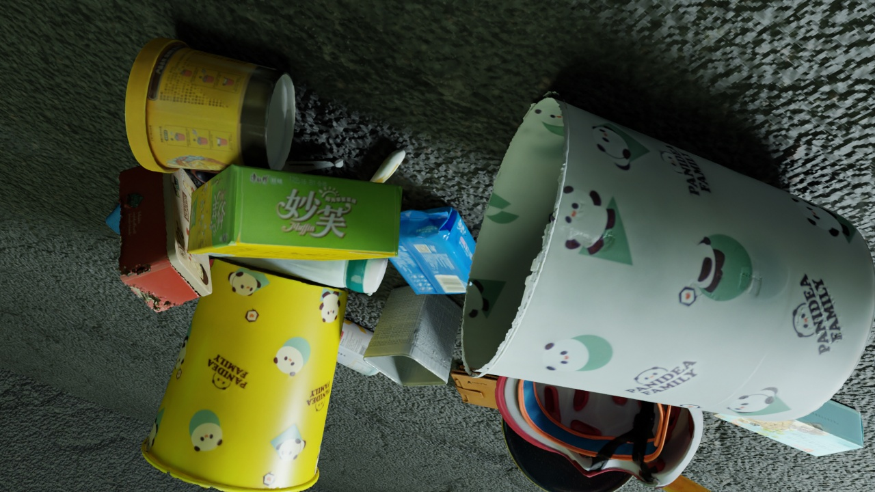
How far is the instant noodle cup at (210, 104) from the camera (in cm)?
56.3
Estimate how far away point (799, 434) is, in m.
0.801
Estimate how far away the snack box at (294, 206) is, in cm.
62.4
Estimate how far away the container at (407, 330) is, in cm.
84.8
